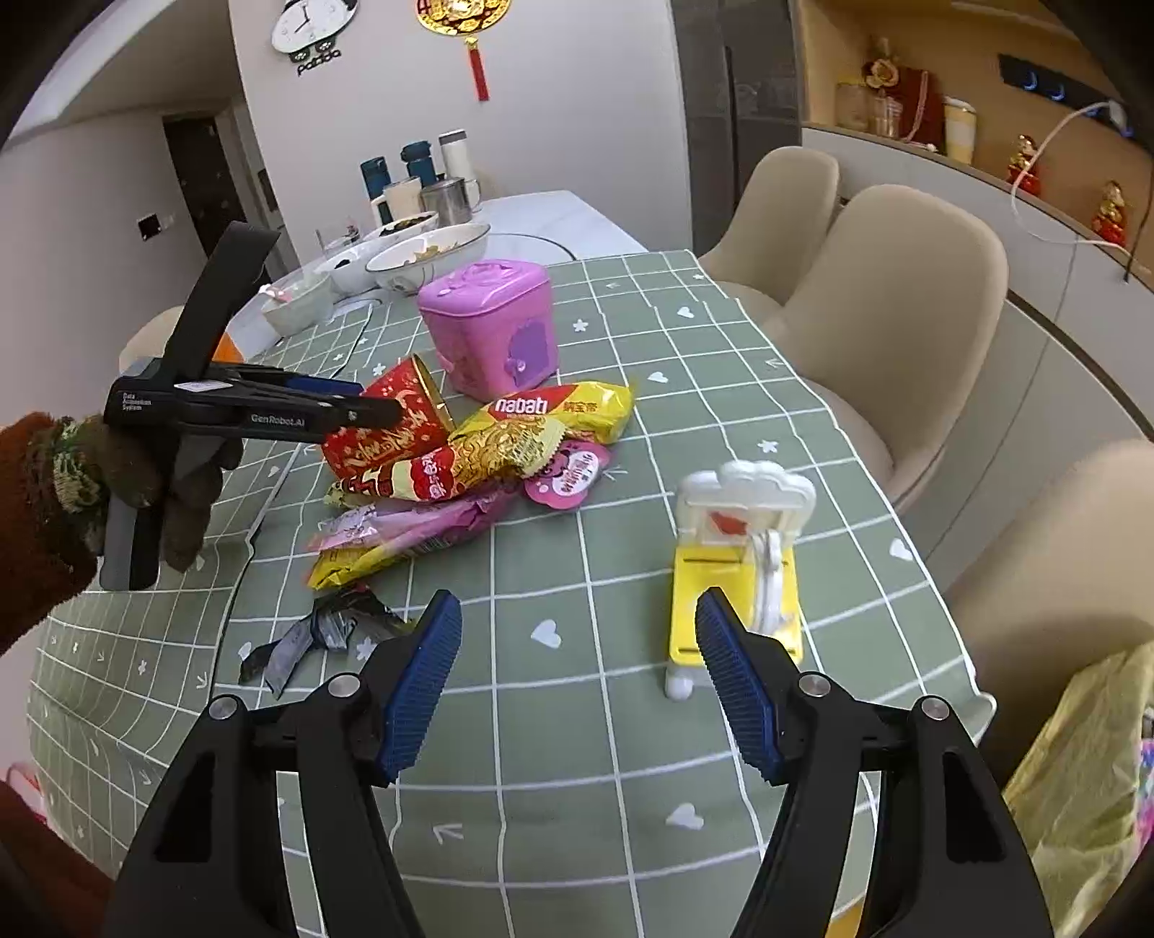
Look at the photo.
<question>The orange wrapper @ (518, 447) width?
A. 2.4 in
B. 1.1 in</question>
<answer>B</answer>
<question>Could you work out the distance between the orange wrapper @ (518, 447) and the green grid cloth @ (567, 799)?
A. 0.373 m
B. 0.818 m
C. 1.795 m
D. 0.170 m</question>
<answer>D</answer>
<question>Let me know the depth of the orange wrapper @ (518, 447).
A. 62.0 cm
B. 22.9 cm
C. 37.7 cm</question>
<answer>B</answer>
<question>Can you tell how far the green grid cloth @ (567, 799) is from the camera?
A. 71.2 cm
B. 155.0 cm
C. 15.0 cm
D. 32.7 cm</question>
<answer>C</answer>
